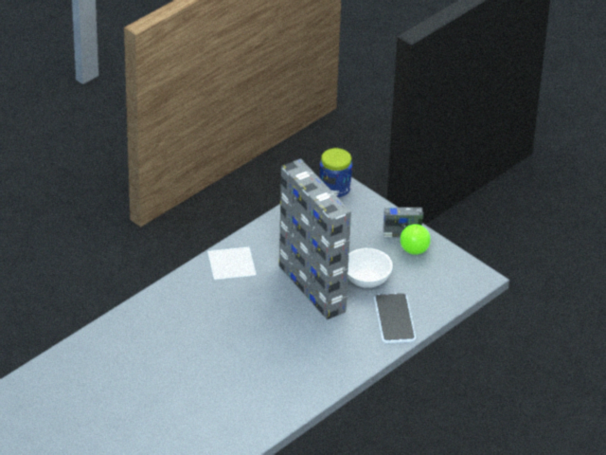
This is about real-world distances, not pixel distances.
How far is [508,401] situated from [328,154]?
111.2 cm

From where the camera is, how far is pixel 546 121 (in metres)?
7.306

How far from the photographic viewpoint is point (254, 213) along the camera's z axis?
22.763 feet

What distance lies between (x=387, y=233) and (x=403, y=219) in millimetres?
57

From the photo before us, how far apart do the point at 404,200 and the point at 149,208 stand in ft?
2.483

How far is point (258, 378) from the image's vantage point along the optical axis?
5.186 metres

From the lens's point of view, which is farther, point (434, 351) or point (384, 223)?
point (434, 351)

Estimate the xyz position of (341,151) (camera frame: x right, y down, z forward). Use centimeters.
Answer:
(9.3, -18.5, 563.7)

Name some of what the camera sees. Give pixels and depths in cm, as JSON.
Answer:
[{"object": "bowl", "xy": [368, 267], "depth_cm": 546.3}, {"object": "box", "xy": [314, 239], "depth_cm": 524.4}]

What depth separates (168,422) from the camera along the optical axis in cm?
507.8

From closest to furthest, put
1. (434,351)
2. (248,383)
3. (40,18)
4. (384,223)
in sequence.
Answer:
(248,383)
(384,223)
(434,351)
(40,18)

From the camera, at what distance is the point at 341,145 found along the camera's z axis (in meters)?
7.191

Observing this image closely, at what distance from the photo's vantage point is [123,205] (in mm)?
6952

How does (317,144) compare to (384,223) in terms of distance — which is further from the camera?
(317,144)

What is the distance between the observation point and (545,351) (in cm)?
652.5

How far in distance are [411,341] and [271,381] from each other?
34.4 centimetres

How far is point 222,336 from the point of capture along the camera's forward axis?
5.284 metres

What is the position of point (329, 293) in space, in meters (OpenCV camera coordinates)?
(0.059, 0.149, 5.281)
